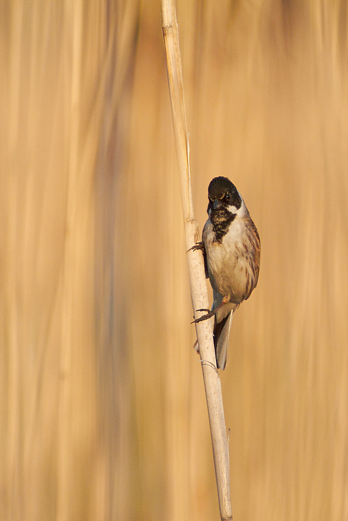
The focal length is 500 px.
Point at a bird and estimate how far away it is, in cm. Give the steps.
Pixel: (228, 258)
Edges: (222, 369), (229, 181)
Apparent size = √((229 - 222)² + (369 - 181)²) = 188 px
Physical size ≈ 13.2 cm
Depth = focal length × physical size / apparent size = 500 × 13.2 / 188 = 35.1 cm
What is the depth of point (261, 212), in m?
0.411
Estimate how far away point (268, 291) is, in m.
0.406
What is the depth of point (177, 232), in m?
0.382
